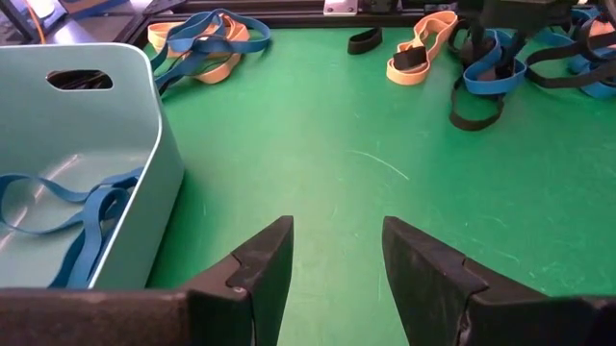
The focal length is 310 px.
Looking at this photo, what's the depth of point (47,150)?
31.1 cm
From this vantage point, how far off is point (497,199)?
27.4 cm
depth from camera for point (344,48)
43.4 cm
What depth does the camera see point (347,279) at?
24.1 cm
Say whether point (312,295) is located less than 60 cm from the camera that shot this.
yes
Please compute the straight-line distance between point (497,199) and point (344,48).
28.1 cm
